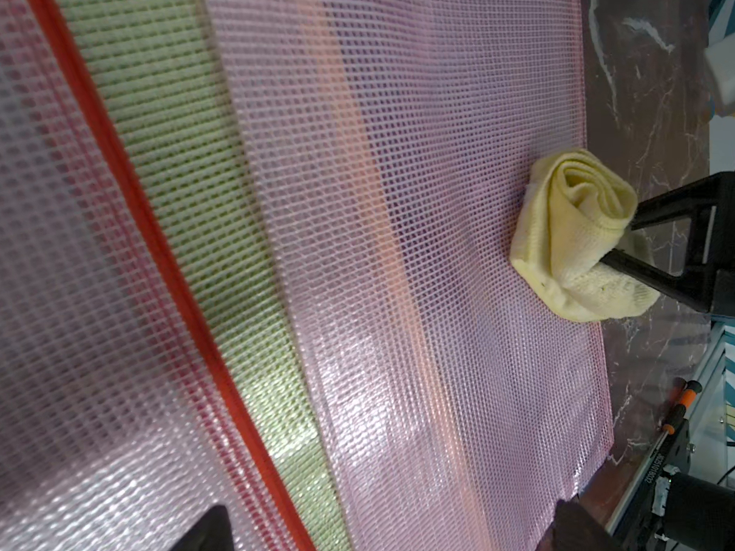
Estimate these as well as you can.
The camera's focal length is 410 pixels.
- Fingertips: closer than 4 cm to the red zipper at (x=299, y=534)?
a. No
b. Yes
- a
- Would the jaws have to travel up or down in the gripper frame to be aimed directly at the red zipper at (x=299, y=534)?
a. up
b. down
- b
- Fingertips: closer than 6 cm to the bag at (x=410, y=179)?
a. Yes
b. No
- b
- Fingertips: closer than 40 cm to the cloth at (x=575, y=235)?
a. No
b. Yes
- b
